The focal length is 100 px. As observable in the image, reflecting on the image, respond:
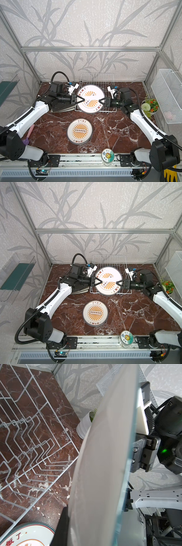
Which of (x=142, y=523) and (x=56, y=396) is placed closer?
(x=56, y=396)

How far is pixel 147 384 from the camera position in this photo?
0.613 feet

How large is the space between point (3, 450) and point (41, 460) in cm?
12.2

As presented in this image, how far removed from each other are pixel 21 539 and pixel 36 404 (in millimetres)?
458

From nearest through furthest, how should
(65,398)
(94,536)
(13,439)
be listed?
(94,536), (13,439), (65,398)

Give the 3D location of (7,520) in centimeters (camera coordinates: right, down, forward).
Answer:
(-20.9, 15.5, 22.7)

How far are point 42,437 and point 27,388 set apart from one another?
8.80 inches

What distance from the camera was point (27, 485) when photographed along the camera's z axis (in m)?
0.289

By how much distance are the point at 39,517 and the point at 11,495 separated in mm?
104

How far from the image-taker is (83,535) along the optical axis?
0.062m

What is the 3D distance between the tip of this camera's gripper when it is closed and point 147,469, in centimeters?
17.9

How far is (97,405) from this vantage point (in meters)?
0.685

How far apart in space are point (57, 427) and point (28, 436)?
0.545ft

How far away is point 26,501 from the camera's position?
0.275m

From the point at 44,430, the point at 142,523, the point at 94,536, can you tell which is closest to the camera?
the point at 94,536

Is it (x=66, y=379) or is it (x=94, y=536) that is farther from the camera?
(x=66, y=379)

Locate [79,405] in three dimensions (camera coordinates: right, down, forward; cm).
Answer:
(-8.5, -32.9, 71.6)

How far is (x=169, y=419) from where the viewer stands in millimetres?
241

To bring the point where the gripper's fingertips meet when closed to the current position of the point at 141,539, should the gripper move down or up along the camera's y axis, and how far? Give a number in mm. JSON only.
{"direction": "down", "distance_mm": 516}

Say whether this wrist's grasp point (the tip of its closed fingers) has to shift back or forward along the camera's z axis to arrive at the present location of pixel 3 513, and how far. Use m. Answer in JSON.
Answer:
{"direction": "forward", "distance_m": 0.131}

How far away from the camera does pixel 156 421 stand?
0.259 metres

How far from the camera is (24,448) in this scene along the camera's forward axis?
12.45 inches

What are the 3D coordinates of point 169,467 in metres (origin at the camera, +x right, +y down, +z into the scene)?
(0.186, 0.029, 0.282)

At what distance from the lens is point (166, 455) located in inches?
11.02

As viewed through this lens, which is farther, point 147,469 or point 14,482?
point 14,482

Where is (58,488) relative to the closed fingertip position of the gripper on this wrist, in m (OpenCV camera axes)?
(-0.111, 0.071, 0.285)

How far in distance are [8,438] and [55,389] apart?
0.431 m
